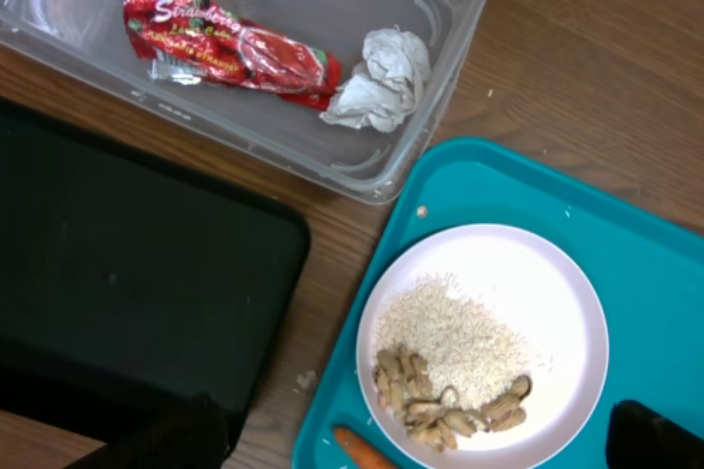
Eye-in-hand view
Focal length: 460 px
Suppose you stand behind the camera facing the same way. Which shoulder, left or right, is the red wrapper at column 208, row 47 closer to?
left
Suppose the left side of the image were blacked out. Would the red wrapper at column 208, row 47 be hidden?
yes
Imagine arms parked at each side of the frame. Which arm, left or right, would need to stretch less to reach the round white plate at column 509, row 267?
right
